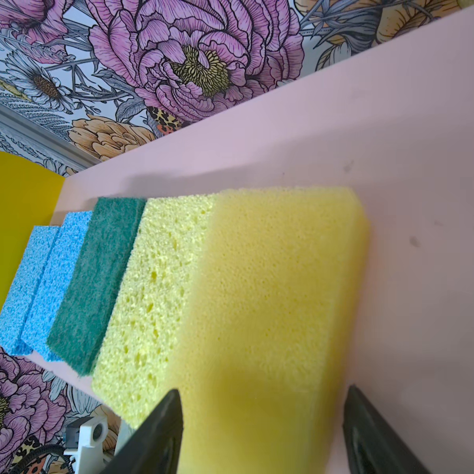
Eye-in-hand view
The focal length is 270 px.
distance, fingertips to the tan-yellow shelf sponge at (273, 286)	3.9 centimeters
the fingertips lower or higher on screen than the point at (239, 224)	lower
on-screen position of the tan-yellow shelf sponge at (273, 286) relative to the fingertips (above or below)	above
